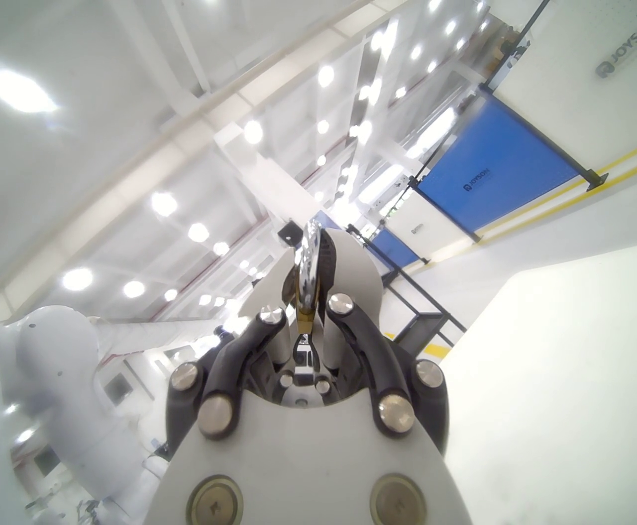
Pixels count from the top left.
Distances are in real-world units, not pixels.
Please give distance of point 437,56 from point 462,231.
Close to 335 cm.
How do point 462,231 and point 437,56 compare, which is closer to the camera?
Point 462,231 is closer.
Which of point 164,108 and point 256,170 is at the front, depth-wise?
point 164,108
What's the range from the camera to point 494,390?
Roughly 37 cm from the viewpoint.
I'd like the distance from the camera to point 227,265.
Maybe 513 cm.
distance camera point 55,209
It's roughly 216 cm from the lens.
